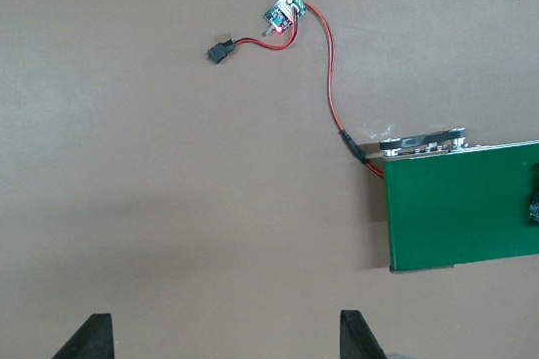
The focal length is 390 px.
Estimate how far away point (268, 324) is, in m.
0.597
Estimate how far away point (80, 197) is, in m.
0.568
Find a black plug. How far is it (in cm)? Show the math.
Location: (222, 49)
Edge pixels: (210, 59), (232, 40)
Size in the image = √((232 - 210)² + (59 - 40)²) = 29 px
Real size ≈ 3.9 cm
Depth = focal length × real size / size in the image = 390 × 3.9 / 29 = 52.4 cm
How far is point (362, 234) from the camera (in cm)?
57.4
